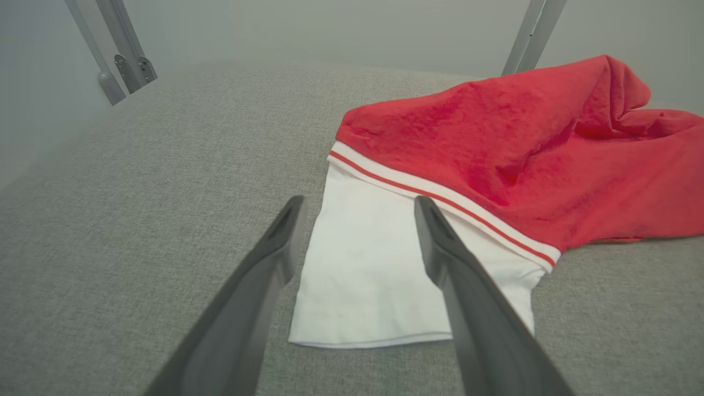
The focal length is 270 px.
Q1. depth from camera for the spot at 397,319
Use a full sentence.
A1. The camera is separated from the spot at 397,319 by 14.3 cm.

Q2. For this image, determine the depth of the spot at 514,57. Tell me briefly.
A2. The spot at 514,57 sits 63.1 cm from the camera.

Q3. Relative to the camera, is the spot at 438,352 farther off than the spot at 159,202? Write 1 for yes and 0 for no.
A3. 0

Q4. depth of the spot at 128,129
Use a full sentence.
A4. The spot at 128,129 appears at a camera distance of 25.3 cm.

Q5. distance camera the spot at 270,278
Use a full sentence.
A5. The camera sees the spot at 270,278 at a depth of 7.5 cm.

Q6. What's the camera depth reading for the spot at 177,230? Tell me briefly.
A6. The depth of the spot at 177,230 is 17.1 cm.

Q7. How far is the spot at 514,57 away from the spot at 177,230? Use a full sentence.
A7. In the real scene, the spot at 514,57 and the spot at 177,230 are separated by 77.3 cm, point to point.

